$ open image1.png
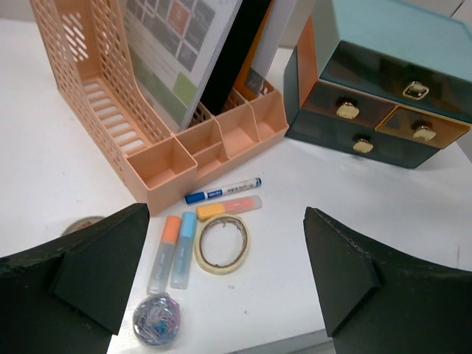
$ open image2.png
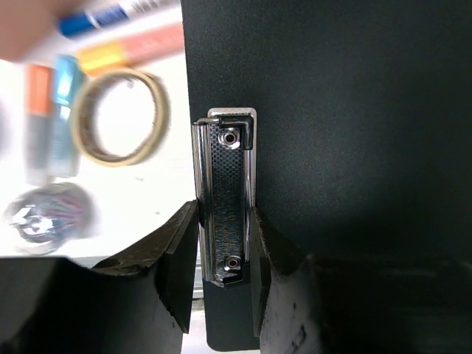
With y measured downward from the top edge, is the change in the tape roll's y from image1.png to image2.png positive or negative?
Negative
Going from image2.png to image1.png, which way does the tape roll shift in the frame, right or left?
Right
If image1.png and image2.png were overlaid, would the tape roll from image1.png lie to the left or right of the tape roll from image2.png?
Right
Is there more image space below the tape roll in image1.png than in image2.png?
No
